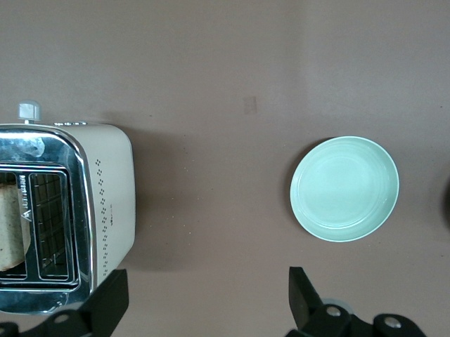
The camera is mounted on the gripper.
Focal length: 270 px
<question>Tell the distance of the fingers tips to the mint-green plate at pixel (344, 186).
A: 25.1 centimeters
B: 41.5 centimeters
C: 68.7 centimeters
D: 15.1 centimeters</question>
<answer>B: 41.5 centimeters</answer>
<question>How far should you strafe to line up with the toaster?
A: 18.1 centimeters right
B: 18.1 centimeters left</question>
<answer>B: 18.1 centimeters left</answer>
<question>How far ahead of the fingertips, along the approach axis, is the toaster?
A: 16.3 centimeters
B: 7.1 centimeters
C: 10.8 centimeters
D: 24.6 centimeters</question>
<answer>A: 16.3 centimeters</answer>
